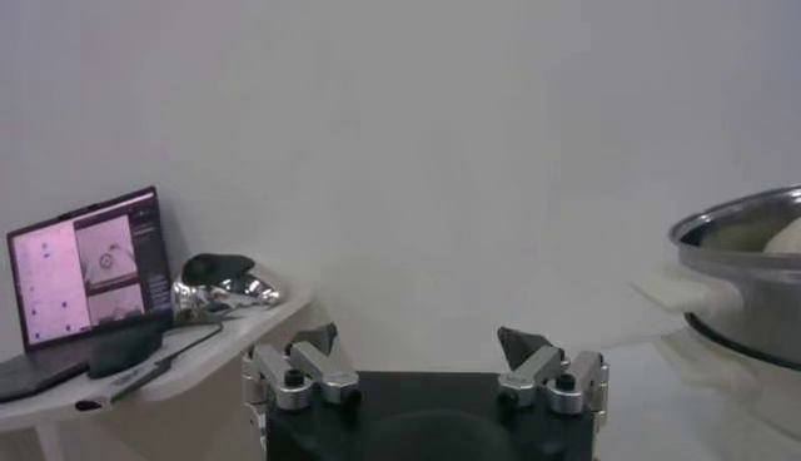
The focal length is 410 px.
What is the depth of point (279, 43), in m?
0.71
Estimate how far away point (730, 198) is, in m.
0.59
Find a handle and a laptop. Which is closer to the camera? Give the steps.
Handle: pixel (682, 290), depth ~ 29.7 cm
Laptop: pixel (90, 268), depth ~ 78.1 cm
Comparison: 29.7 < 78.1
Closer: handle
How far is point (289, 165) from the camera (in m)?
0.72
